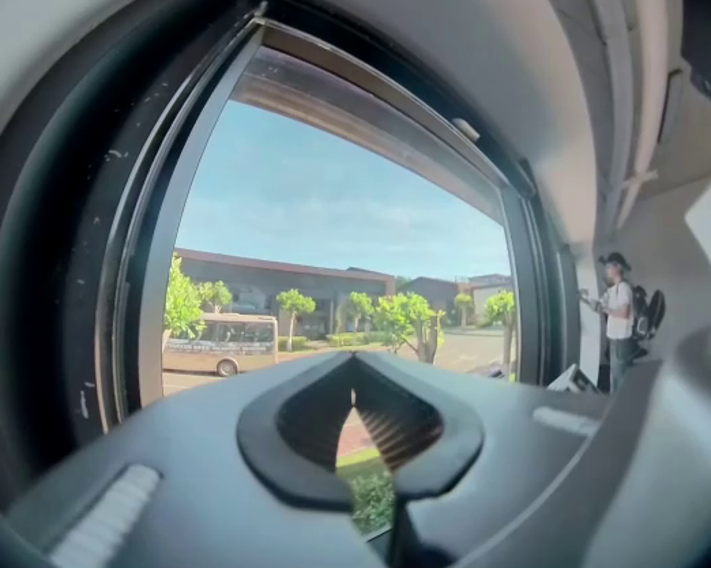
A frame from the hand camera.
So how far away from us is the surface at (522, 134) in this picture? Round it.
0.39 m.

delta depth the surface at (531, 301) vs the surface at (466, 134)? Round it.
0.21 m.

Looking at this photo, what's the depth of the surface at (425, 96)? Round it.
0.21 m.

